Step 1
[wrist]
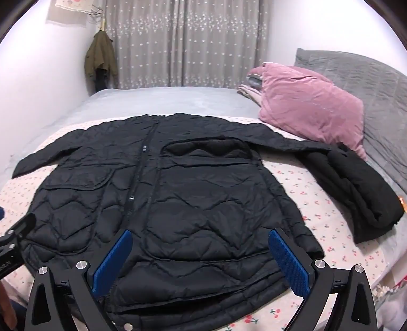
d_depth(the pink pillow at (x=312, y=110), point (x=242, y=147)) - 0.19 metres.
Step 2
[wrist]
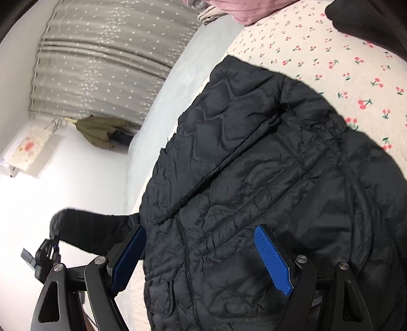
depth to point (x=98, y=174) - 1.81 metres.
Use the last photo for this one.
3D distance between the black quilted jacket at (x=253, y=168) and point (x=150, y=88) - 2.51 metres.
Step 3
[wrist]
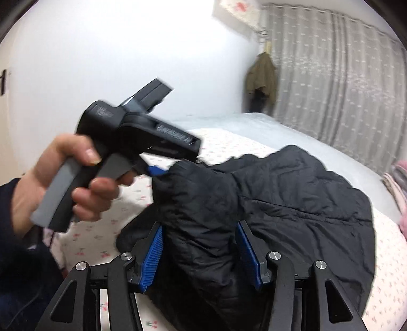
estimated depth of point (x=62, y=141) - 0.12 metres.
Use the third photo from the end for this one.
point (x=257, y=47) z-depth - 2.14 metres.
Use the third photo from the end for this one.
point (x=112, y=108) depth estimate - 0.84 metres.
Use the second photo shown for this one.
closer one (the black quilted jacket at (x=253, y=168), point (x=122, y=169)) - The black quilted jacket at (x=253, y=168).
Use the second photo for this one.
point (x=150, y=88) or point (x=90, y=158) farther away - Point (x=150, y=88).
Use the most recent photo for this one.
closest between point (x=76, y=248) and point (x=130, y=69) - Point (x=76, y=248).
